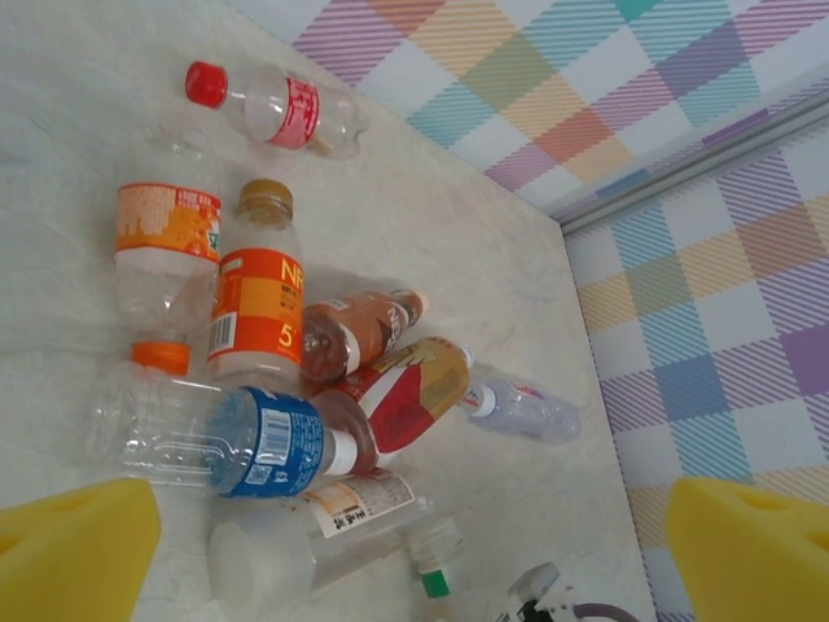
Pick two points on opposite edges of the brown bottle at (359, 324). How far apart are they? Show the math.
Physical size ≈ 5.0 cm
Edge pixels: (354, 296), (368, 363)
Size in pixels = sqrt((368 - 354)^2 + (363 - 296)^2) = 68 px
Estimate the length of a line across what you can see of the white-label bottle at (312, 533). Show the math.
Physical size ≈ 14.7 cm
Edge pixels: (214, 590), (415, 475)
Size in pixels = sqrt((415 - 214)^2 + (590 - 475)^2) = 232 px
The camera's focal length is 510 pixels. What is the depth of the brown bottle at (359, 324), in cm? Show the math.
Distance from the camera = focal length * physical size / size in pixels = 510 * 5.0 / 68 = 37.5 cm
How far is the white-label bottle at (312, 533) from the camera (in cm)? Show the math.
Distance from the camera = focal length * physical size / size in pixels = 510 * 14.7 / 232 = 32.3 cm
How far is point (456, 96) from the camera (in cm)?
63.0
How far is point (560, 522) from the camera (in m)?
0.599
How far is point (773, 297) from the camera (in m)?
0.724
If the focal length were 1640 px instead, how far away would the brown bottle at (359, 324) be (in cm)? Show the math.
Distance from the camera = focal length * physical size / size in pixels = 1640 * 5.0 / 68 = 120.6 cm
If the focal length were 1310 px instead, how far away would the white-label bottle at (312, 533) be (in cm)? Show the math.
Distance from the camera = focal length * physical size / size in pixels = 1310 * 14.7 / 232 = 83.0 cm
